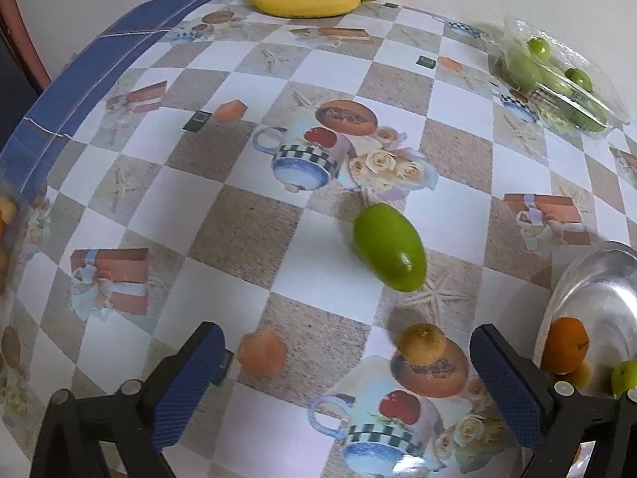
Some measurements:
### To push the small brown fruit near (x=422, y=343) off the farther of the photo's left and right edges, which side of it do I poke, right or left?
right

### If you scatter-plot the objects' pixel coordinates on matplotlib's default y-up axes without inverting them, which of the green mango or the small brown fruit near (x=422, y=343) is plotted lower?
the green mango

